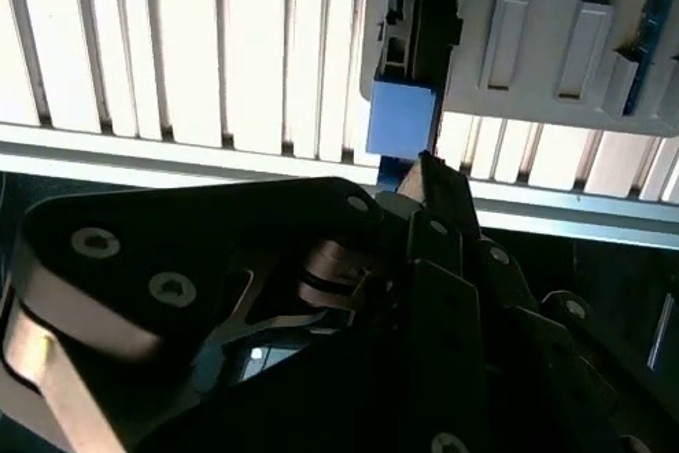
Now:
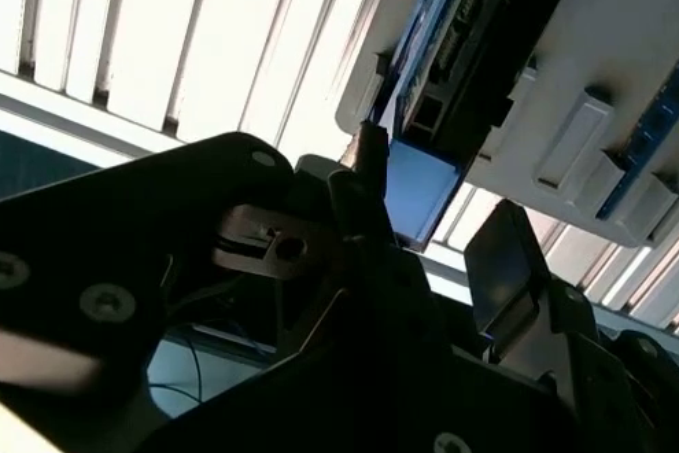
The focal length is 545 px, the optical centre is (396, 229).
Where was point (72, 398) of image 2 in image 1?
on the gripper
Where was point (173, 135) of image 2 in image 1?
[232, 147]
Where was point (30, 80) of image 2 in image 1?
[111, 134]
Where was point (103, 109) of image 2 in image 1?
[171, 141]
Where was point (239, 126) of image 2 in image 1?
[283, 124]
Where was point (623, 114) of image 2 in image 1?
[624, 9]
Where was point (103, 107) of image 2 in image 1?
[171, 140]
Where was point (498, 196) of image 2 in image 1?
[533, 123]
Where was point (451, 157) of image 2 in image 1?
[426, 82]
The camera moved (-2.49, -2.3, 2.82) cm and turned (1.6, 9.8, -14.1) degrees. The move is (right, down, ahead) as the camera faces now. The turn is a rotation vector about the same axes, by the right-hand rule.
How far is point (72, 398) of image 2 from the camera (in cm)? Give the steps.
Same point in image 1: it moves with the camera, so can't triangulate
Depth by eye ~ 6.4 cm
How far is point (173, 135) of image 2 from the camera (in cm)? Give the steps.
Same point in image 1: (232, 147)
Lens distortion: small
Without the rotation = (232, 147) rotated by (-1.6, -9.8, 14.1) degrees = (151, 106)
Parallax in y = 106 - 135 = -29 px
Pixels from centre = 106 - 229 = -123 px
Depth = (focal length * move down - pixels from centre * move ahead) / parallax = (545 * (-2.3) - (-123) * 2.82) / (-29) = (-1253.5 - (-346.86)) / (-29) = -906.64 / (-29) = 31.3 cm
